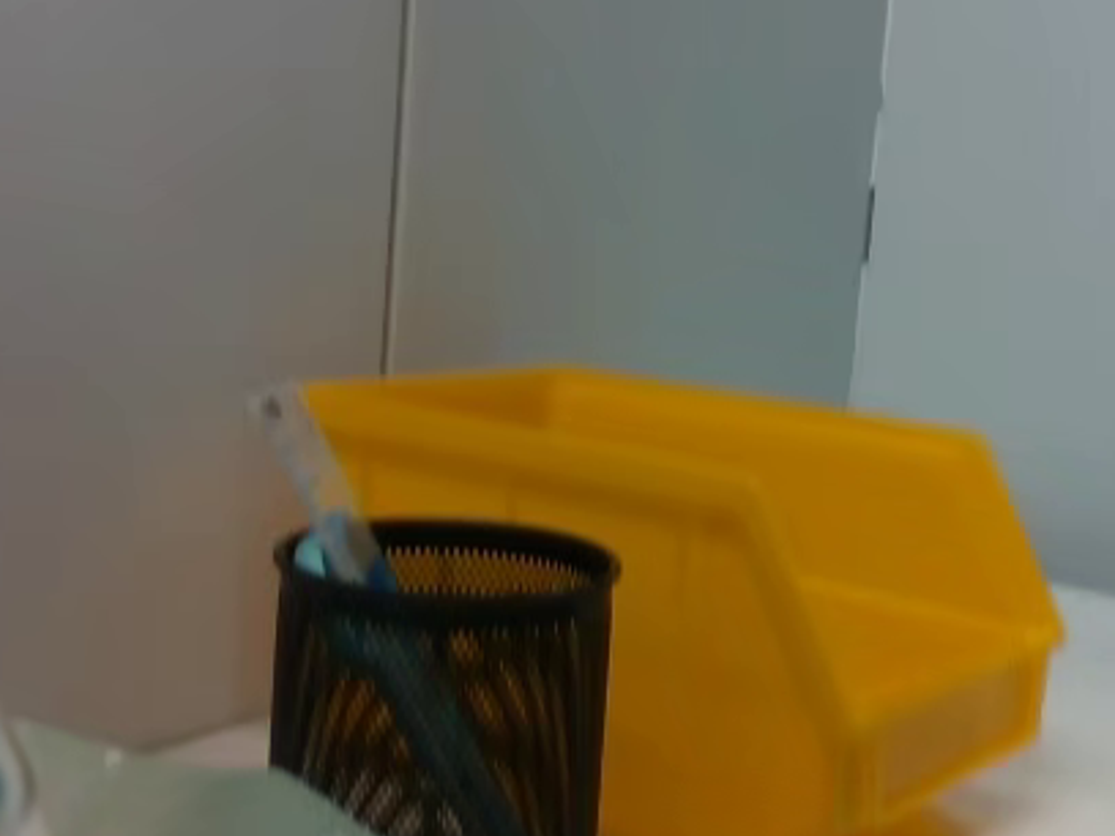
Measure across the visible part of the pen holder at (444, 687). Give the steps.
Actual span ~ 7.6 cm
Edge pixels: (273, 760), (600, 784)
Span in the image = sqrt((600 - 273)**2 + (784 - 760)**2) = 328 px
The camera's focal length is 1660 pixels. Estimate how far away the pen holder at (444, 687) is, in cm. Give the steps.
Depth = focal length * actual span / span in the image = 1660 * 7.6 / 328 = 38.5 cm
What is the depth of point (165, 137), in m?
0.519
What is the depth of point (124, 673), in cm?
53.3
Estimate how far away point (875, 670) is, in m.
0.560
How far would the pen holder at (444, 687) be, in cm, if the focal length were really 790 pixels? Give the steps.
Depth = focal length * actual span / span in the image = 790 * 7.6 / 328 = 18.3 cm
